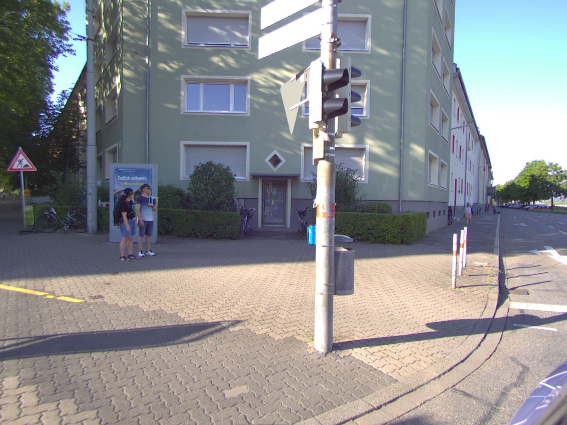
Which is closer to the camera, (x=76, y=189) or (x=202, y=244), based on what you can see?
(x=202, y=244)

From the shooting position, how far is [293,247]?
11.0 metres

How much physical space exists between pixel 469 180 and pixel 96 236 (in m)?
42.0

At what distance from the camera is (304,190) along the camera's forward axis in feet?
53.5

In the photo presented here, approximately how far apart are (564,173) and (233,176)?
9122 cm

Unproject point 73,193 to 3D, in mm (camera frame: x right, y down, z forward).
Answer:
(-8195, -711, 13351)

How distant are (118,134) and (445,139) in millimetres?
18520

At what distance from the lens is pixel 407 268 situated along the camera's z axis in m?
8.30

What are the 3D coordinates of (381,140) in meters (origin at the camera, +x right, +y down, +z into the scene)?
(4.50, -3.19, 16.46)

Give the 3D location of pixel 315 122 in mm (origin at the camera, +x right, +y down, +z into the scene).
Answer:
(315, -858, 3490)

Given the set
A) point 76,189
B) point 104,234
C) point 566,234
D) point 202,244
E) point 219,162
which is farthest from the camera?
point 566,234

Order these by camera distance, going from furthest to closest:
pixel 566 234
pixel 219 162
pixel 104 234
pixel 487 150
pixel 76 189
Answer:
pixel 487 150 → pixel 566 234 → pixel 219 162 → pixel 76 189 → pixel 104 234

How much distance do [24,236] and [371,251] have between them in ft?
36.9

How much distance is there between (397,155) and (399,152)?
15 cm

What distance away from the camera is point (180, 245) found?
1054 centimetres

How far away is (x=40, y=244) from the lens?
31.6 feet

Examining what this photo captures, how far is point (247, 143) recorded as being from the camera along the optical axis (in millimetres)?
16062

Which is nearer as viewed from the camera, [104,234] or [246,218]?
[104,234]

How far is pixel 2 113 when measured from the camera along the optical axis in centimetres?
1986

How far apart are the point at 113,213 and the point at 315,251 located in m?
5.54

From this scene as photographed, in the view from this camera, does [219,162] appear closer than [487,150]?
Yes

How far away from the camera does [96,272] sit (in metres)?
6.68

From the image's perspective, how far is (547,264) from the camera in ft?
32.5
